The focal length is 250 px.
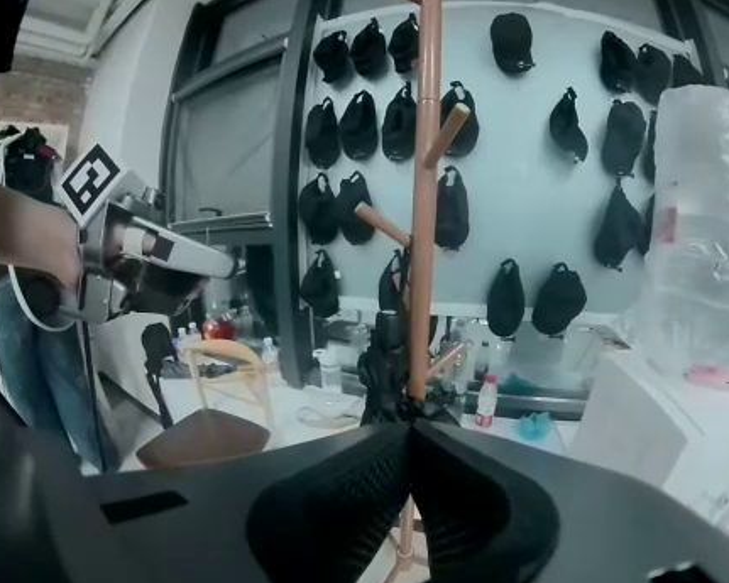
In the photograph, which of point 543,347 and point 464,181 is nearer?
point 464,181

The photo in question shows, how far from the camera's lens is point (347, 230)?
3.112 ft

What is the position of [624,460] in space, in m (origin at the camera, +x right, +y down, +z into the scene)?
(0.410, 0.283, 0.235)

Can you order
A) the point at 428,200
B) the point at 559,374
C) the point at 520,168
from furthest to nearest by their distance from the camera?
the point at 559,374, the point at 520,168, the point at 428,200

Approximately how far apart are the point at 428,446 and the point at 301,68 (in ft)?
4.068

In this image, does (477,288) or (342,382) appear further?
(342,382)

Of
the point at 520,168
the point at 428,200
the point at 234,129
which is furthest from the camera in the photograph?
the point at 234,129

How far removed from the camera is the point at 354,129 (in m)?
0.833

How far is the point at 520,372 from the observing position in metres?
0.984

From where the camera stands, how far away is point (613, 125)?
0.510 metres

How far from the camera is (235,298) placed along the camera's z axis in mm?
1376

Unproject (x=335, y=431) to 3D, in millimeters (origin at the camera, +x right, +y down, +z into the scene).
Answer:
(-114, 493, 845)

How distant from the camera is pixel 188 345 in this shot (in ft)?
2.838

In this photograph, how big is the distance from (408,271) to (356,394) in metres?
0.826

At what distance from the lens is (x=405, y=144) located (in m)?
0.795

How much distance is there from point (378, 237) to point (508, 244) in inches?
18.46

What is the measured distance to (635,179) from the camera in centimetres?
53.4

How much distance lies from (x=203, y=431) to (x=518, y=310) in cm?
116.4

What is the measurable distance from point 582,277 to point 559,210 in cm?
25.1

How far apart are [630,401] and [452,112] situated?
0.512m

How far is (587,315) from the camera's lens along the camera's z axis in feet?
2.268

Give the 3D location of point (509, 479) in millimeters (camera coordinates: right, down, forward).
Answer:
(38, 52, 53)

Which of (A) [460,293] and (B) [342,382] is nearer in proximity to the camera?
(A) [460,293]
